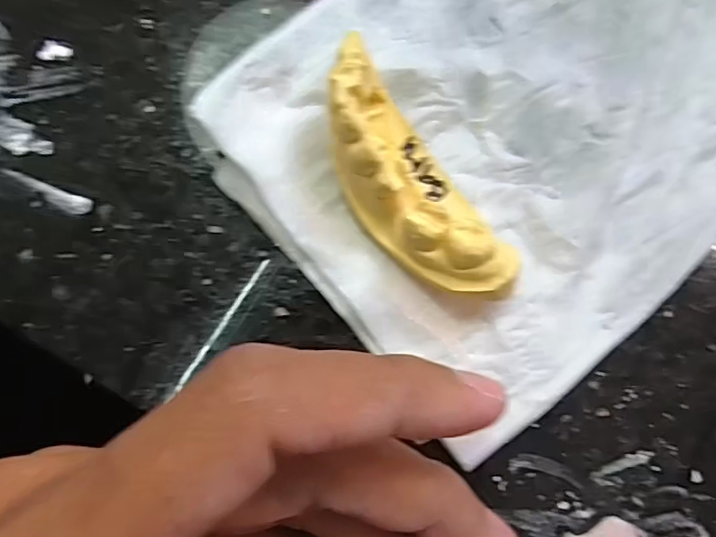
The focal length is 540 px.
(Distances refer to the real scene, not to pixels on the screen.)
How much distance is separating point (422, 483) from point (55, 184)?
0.341ft

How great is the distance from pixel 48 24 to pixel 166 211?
52mm

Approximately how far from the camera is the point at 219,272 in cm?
13.0

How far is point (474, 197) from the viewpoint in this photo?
0.133m

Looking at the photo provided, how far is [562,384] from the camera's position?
127 mm

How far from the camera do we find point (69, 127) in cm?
13.0

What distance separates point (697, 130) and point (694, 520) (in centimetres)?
9.9

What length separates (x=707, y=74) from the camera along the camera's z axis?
0.139m

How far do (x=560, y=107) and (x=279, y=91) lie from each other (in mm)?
69

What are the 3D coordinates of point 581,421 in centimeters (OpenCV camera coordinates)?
(5.5, 3.8, 13.1)

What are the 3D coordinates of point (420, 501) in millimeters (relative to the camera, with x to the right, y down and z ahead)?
(12, 43, 101)

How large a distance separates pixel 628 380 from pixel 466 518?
0.059m

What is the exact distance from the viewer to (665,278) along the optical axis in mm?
132

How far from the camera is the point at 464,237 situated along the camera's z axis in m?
0.114

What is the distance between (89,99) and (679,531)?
176 millimetres

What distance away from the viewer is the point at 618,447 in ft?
0.430

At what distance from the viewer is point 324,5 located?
131mm

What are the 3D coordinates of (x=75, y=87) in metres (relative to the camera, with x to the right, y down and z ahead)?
(-0.065, -0.042, 0.131)
